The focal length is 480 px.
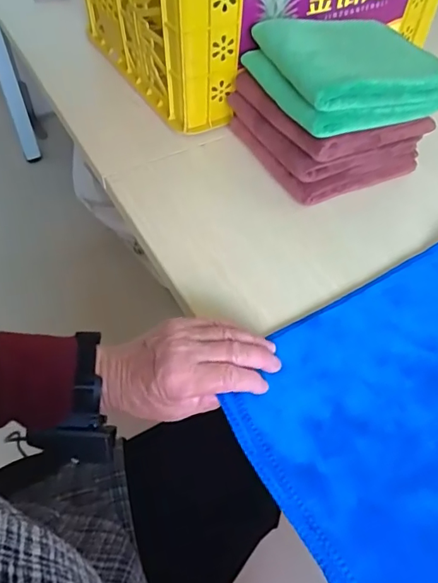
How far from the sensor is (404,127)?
541 mm

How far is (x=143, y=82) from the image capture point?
72.3 centimetres

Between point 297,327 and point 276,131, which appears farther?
point 276,131

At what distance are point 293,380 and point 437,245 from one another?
9.17 inches

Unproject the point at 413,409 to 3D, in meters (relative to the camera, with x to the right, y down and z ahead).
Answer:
(0.154, 0.093, 0.400)

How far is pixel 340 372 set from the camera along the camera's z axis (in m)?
0.417

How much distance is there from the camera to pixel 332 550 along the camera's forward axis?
1.120 ft

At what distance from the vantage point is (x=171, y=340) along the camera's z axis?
38.6 cm

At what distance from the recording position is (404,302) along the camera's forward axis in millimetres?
464

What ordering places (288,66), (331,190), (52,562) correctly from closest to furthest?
(52,562) < (288,66) < (331,190)

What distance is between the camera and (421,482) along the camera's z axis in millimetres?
366

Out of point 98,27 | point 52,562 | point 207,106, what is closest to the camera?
point 52,562

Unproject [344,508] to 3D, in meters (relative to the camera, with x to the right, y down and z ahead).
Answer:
(0.086, 0.148, 0.354)

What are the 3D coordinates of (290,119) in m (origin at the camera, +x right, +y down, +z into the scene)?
(0.080, -0.192, 0.521)

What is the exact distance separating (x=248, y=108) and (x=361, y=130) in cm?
15.3

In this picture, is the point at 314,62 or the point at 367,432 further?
the point at 314,62

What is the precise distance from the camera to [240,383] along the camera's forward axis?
1.241 ft

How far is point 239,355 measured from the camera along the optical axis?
0.388m

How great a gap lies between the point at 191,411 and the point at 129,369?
5.9 cm

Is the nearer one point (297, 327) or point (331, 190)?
point (297, 327)

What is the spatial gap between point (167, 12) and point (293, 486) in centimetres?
52.0

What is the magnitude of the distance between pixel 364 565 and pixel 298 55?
45.5cm

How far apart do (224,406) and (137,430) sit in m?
0.219
